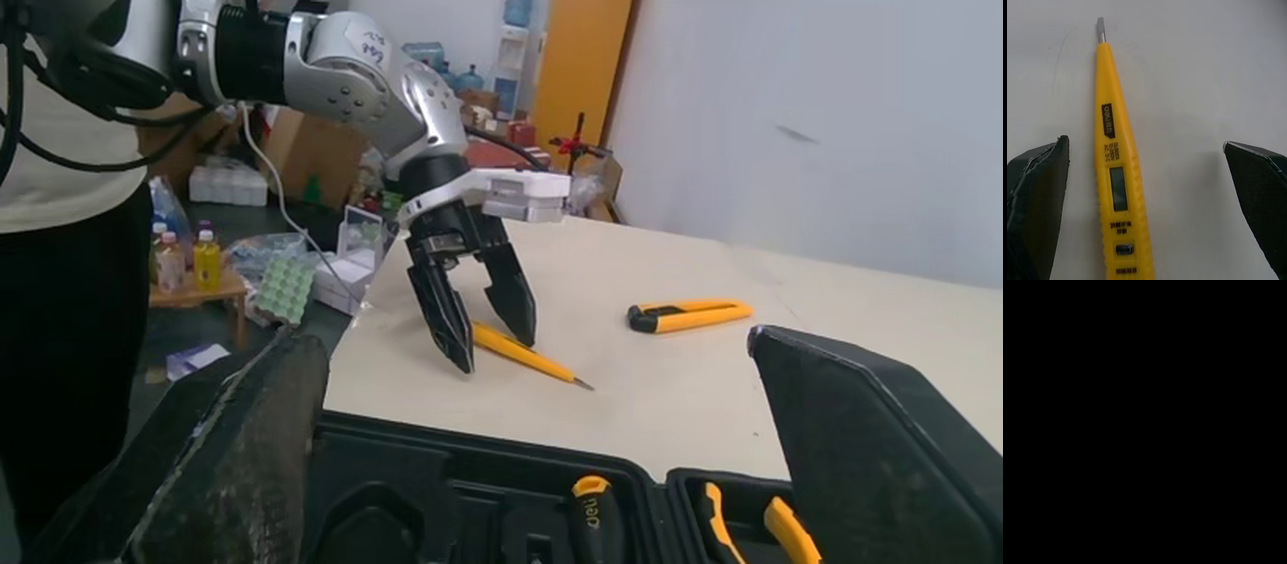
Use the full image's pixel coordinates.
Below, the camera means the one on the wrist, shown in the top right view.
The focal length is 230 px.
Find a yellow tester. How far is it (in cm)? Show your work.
Location: (1114, 175)
Opposite edges: (1095, 151), (1135, 147)
Apparent size = √((1135 - 1095)² + (151 - 147)²) = 40 px
Real size ≈ 1.7 cm
Depth = focal length × real size / apparent size = 230 × 1.7 / 40 = 9.8 cm
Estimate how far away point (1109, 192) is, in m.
0.09
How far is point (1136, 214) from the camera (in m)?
0.09
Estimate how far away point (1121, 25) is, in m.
0.12
